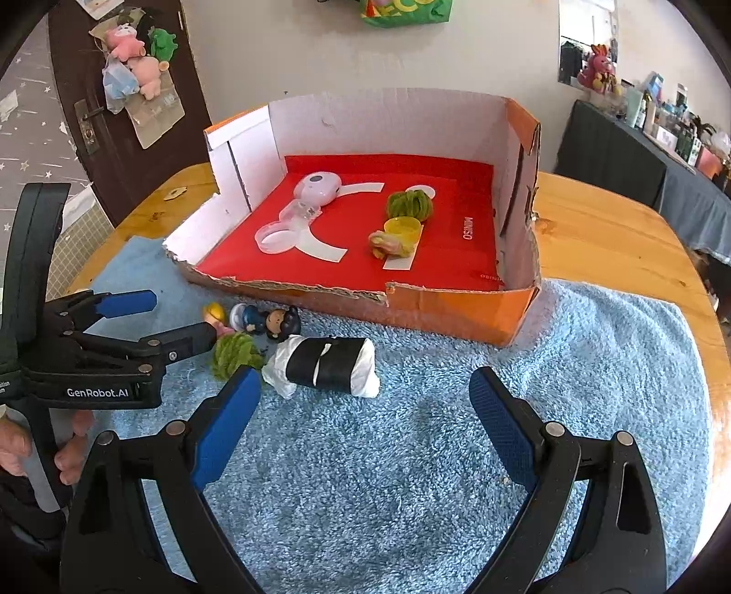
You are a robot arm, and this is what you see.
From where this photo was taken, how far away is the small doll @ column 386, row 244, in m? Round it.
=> 0.20 m
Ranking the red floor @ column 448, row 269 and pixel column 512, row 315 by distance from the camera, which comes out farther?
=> the red floor @ column 448, row 269
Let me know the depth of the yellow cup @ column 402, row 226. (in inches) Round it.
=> 9 in
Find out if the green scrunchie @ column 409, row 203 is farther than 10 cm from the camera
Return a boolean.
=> true
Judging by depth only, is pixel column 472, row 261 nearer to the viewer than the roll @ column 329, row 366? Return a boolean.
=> false
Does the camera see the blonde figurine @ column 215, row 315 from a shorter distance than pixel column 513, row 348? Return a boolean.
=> false
